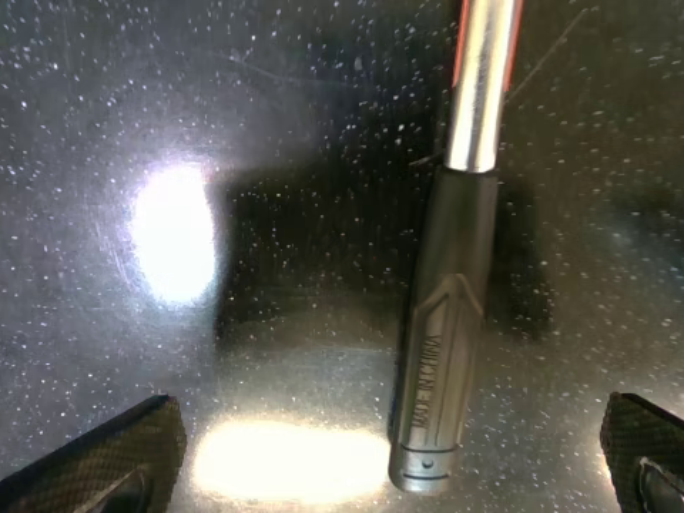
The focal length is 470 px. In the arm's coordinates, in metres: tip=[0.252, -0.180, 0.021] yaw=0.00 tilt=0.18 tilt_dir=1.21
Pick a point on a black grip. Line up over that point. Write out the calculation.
Black grip: pixel (439, 358)
Spot straight below the gripper: (393, 388)
Offset right in the picture ≈ 0.009 m
Offset up in the picture ≈ 0.010 m
Picture right, in the arm's axes = (cos(yaw), sin(yaw)) = (cos(0.00), sin(0.00)) = (1.000, 0.000)
Picture up, in the arm's axes = (-sin(yaw), cos(yaw)) = (0.000, 1.000)
Move = offset right · picture right + offset up · picture up = 0.009 · (1.000, 0.000) + 0.010 · (0.000, 1.000) = (0.009, 0.010) m
New position = tip + move = (0.252, -0.180) + (0.009, 0.010) = (0.261, -0.170) m
Distance to move = √(0.009² + 0.010²) = 0.013 m
Lined up before the move (within 0.02 m)? 0.013 < 0.02, so yes
